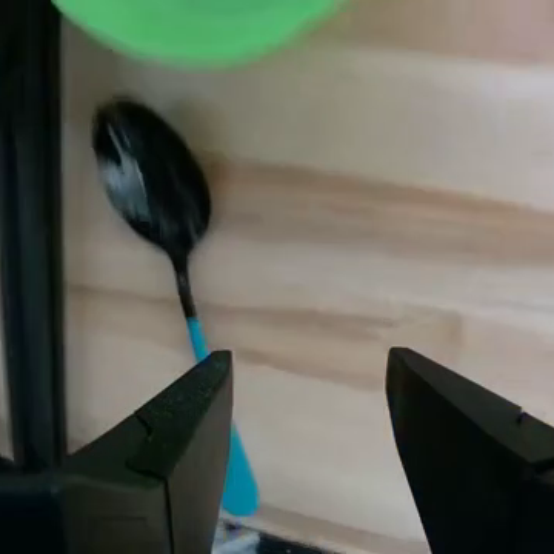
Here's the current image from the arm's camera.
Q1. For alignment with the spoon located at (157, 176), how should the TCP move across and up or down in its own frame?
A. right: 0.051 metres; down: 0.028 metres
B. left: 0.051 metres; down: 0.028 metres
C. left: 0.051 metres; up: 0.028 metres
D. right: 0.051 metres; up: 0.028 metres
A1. C

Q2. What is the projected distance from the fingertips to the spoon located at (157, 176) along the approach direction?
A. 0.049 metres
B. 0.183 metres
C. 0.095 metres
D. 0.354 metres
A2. C

